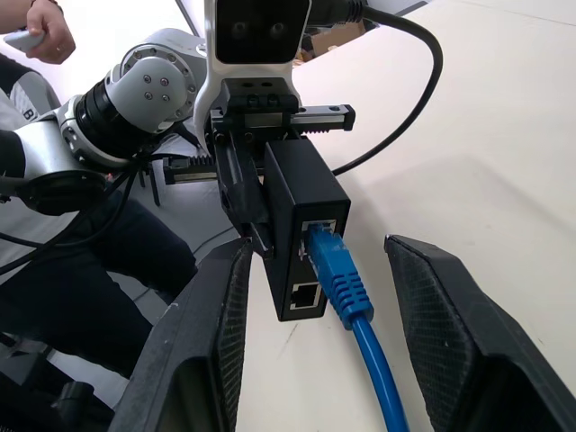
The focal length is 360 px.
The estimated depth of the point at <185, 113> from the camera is 25.1 cm.
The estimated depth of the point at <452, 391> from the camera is 6.5 cm.
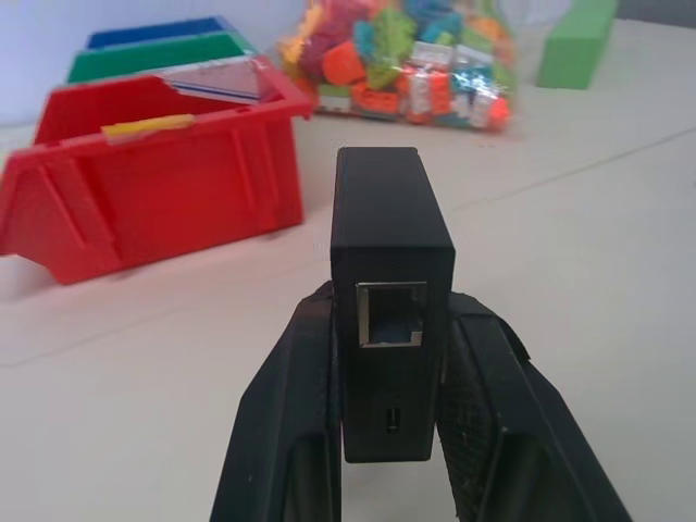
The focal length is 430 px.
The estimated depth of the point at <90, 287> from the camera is 24.9 cm.
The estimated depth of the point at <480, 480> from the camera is 6.3 cm.
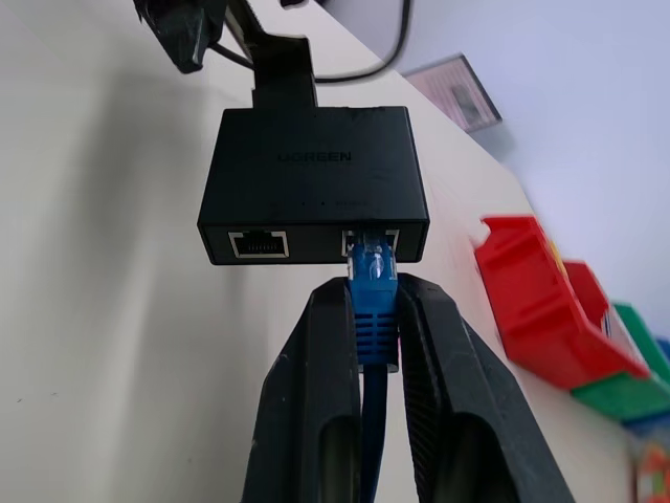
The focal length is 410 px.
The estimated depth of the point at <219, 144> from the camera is 12.8 cm.
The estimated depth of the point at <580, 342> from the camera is 35.1 cm.
